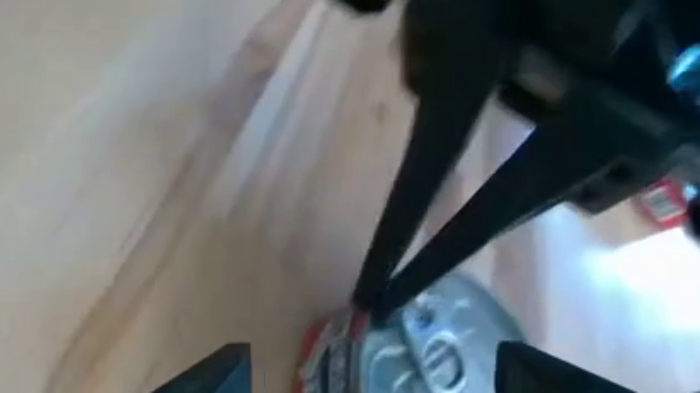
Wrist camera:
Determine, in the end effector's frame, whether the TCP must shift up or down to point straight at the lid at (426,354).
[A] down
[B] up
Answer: [A] down
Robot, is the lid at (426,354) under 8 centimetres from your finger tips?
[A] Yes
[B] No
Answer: [A] Yes
